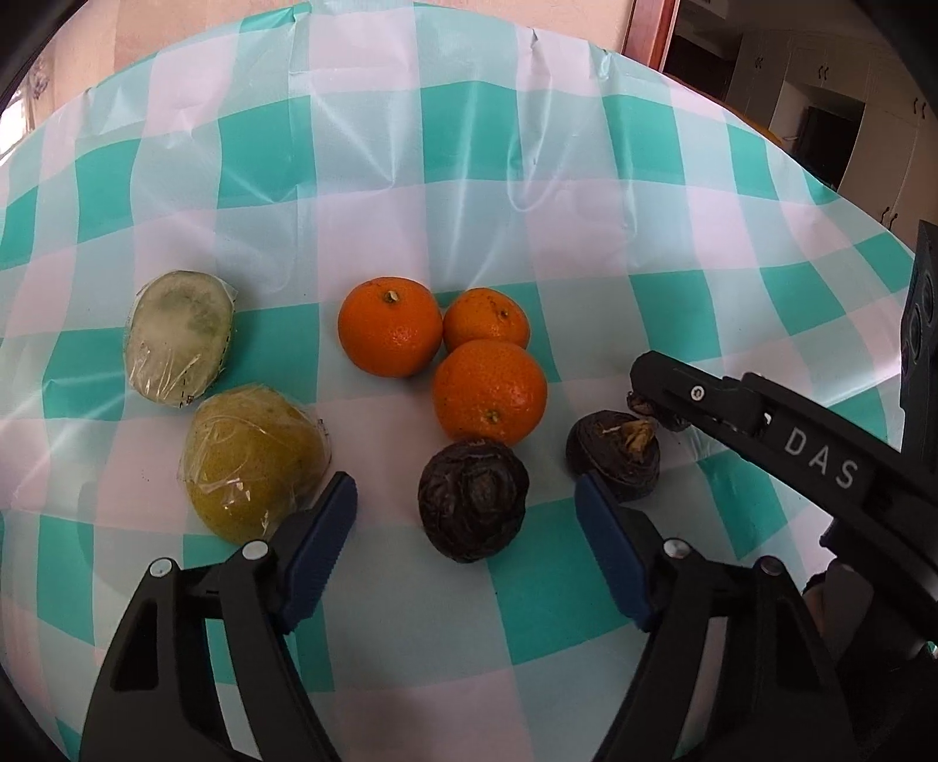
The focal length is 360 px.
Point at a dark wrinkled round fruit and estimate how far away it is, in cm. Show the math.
Position in the image: (473, 485)
Edges: (419, 514), (529, 483)
Size in pixels = √((529 − 419)² + (514 − 483)²) = 114 px
Actual size ≈ 3.6 cm
Distance = focal length × actual size / size in pixels = 360 × 3.6 / 114 = 11.4 cm
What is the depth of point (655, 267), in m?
0.187
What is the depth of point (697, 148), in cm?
16.5
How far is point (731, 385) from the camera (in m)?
0.093
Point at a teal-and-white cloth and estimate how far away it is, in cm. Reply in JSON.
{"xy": [301, 152], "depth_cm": 13.9}
